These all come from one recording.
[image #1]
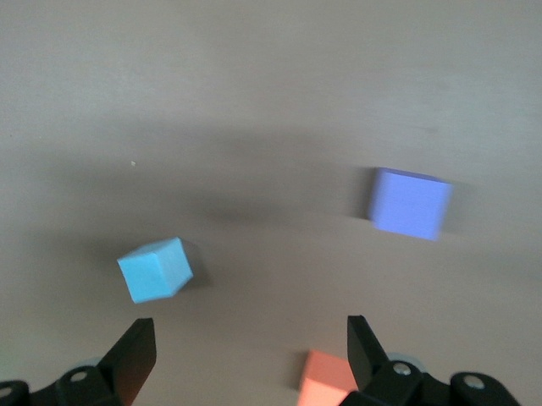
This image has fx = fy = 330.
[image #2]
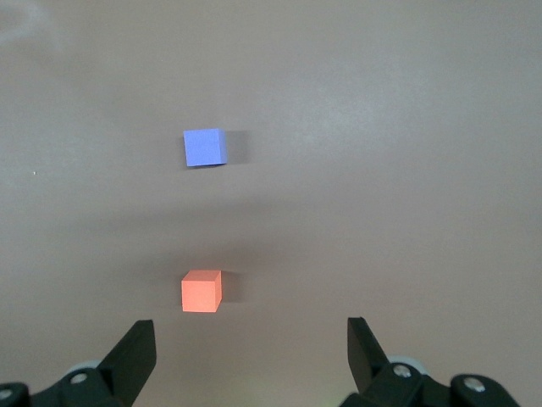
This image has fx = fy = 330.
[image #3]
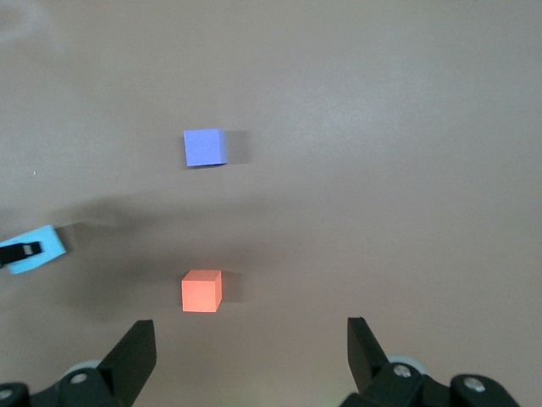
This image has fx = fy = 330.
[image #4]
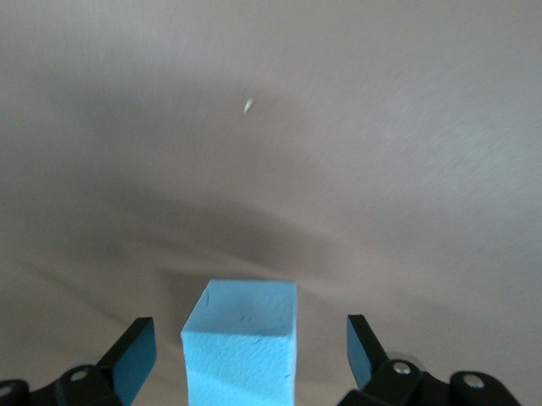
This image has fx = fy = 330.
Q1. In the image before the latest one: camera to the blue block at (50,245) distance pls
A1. Somewhere near 60.2cm.

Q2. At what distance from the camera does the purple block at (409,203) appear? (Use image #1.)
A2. Approximately 32.5cm.

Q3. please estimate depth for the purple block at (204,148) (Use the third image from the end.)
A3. 55.2cm, roughly.

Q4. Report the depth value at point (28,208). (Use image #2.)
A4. Close to 64.9cm.

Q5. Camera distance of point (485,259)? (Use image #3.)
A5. Estimated at 62.3cm.

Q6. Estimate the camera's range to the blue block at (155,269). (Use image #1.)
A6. It's 39.5cm away.

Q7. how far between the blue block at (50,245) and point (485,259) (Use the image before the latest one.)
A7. Best guess: 82.1cm.

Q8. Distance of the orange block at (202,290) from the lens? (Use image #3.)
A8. Close to 59.5cm.

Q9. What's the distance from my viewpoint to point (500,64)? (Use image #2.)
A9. Looks like 56.6cm.

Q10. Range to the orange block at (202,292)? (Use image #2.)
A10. The camera is 59.5cm from the orange block at (202,292).

